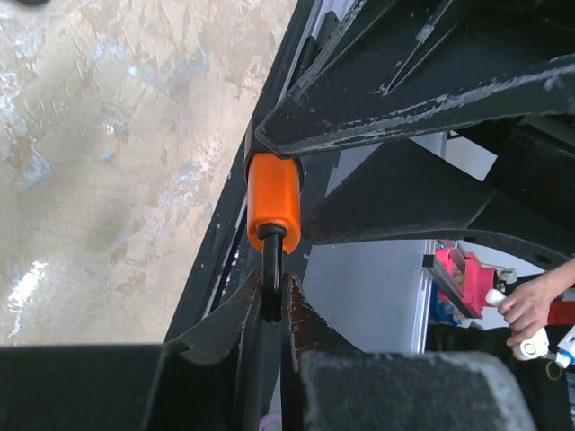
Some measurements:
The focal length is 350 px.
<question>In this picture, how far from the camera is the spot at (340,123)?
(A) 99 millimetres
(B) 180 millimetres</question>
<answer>A</answer>
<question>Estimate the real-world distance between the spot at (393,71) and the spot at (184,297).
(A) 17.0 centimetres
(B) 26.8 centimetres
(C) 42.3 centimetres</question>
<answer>B</answer>
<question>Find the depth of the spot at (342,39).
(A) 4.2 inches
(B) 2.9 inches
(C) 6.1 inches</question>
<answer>A</answer>
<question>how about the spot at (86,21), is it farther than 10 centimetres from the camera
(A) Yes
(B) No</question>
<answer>A</answer>
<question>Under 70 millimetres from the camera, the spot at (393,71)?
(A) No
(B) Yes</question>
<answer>A</answer>
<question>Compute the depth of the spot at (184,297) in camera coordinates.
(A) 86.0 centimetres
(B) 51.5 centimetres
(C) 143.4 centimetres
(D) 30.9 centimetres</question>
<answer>D</answer>
